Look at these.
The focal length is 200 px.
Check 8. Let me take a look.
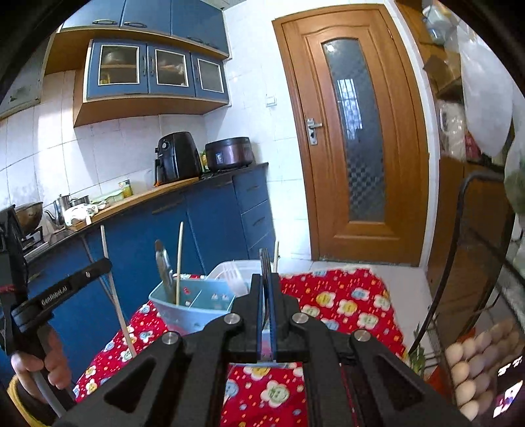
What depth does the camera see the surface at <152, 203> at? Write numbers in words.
Sixty-nine centimetres
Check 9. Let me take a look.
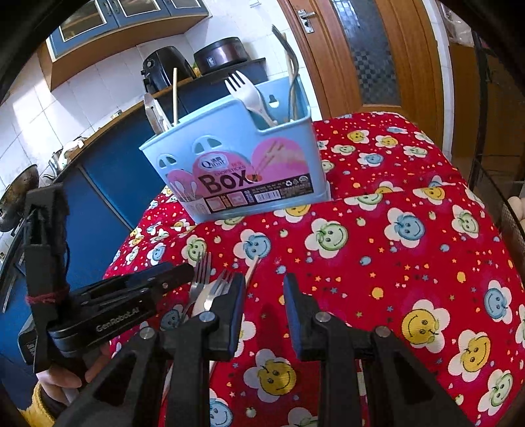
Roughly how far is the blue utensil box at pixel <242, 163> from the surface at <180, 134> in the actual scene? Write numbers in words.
Seven centimetres
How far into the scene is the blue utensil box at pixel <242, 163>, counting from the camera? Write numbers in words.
Eighteen centimetres
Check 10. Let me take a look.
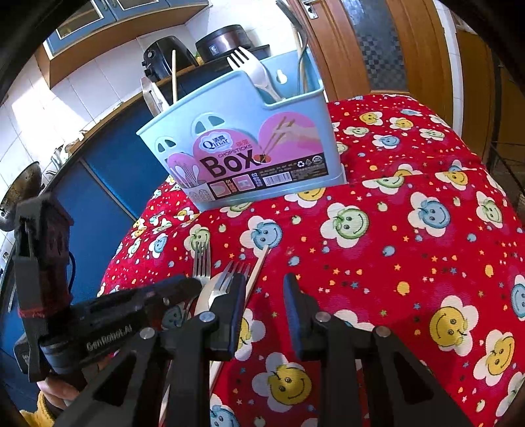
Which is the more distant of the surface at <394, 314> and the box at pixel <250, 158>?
The box at pixel <250, 158>
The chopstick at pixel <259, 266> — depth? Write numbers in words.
Sixteen centimetres
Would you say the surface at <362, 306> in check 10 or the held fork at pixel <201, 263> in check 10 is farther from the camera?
The held fork at pixel <201, 263> in check 10
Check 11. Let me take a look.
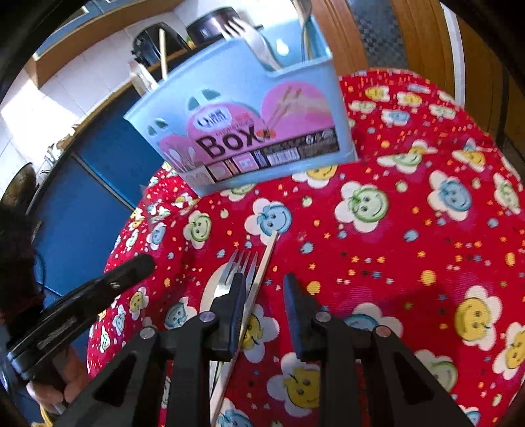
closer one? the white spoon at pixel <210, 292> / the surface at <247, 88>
The surface at <247, 88>
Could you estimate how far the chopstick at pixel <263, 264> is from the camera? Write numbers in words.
Fourteen centimetres
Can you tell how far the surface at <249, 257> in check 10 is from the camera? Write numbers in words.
Eighteen centimetres
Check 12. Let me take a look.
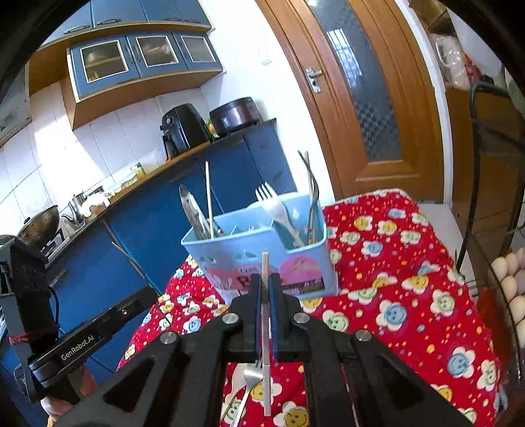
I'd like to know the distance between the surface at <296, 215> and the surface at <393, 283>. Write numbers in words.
Seventeen centimetres
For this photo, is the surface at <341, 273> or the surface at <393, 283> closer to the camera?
The surface at <393, 283>
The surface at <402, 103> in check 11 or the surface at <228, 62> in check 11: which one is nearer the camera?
The surface at <228, 62> in check 11
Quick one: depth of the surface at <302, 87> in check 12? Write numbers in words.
One hundred six centimetres
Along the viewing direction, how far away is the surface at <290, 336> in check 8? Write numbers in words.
Seven centimetres
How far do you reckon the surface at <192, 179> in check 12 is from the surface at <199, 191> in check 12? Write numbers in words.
Six centimetres
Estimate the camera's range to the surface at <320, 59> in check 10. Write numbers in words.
Eighty-seven centimetres
